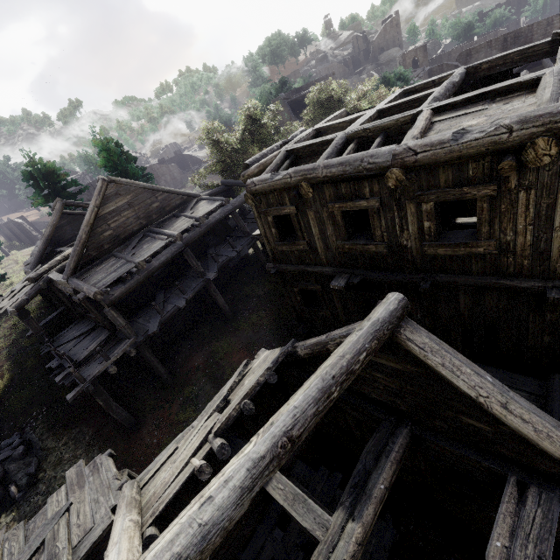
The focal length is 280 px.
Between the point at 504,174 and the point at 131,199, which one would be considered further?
the point at 131,199

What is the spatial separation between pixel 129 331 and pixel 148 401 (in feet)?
12.9

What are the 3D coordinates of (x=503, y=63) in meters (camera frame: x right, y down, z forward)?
(6.76, -6.55, 8.47)

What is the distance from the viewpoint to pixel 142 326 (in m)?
13.4

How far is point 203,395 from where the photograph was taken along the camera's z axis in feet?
44.0

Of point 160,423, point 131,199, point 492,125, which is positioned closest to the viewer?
point 492,125

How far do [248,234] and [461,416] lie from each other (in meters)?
14.8

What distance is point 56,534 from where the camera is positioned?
21.2 feet

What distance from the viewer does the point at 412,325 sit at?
15.4 feet

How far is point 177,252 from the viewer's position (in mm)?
14117

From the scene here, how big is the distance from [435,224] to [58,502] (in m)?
11.6

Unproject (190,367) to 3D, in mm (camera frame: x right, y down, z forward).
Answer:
(-4730, 4591, 14766)

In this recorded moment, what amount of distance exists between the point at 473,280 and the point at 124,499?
8383 millimetres

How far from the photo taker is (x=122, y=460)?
11.9 m

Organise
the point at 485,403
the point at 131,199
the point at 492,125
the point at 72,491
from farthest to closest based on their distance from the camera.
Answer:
the point at 131,199, the point at 72,491, the point at 492,125, the point at 485,403

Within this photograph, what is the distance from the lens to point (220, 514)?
2.74 metres

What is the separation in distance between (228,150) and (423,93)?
13.2m

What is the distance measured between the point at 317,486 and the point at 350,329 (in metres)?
7.45

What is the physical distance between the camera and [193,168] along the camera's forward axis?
60.8 meters

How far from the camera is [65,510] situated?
6.97 m

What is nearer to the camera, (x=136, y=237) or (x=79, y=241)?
(x=79, y=241)

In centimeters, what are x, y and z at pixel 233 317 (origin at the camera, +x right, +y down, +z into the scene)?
(-279, 222, 1669)

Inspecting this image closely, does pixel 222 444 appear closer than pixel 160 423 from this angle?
Yes
